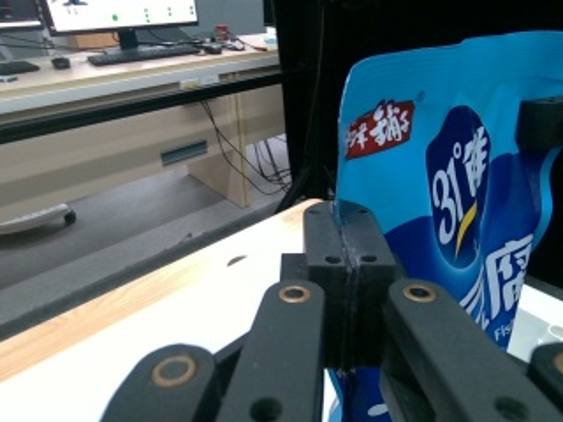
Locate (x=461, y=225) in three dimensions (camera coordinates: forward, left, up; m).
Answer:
(0.166, -0.080, -0.007)

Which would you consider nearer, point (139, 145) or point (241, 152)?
point (139, 145)

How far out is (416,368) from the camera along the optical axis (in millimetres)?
60

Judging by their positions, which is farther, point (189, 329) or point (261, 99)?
point (261, 99)

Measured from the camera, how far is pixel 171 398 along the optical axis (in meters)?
0.052

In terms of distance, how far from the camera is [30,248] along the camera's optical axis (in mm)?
1692

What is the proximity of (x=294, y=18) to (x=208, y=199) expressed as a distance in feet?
3.266

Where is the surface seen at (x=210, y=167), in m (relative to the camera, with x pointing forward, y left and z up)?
(2.043, 0.376, 0.229)

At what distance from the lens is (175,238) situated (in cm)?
172.1

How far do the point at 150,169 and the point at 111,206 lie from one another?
56.3 cm

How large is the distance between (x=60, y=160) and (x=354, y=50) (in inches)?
43.71

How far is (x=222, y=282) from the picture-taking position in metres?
0.565

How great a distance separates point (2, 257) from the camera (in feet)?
5.393

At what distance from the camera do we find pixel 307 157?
1.626m

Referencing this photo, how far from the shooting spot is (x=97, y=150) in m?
1.407

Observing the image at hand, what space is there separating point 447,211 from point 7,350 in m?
0.566

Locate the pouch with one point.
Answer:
(467, 192)

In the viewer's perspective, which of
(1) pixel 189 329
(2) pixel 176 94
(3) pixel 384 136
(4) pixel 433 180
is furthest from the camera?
(2) pixel 176 94
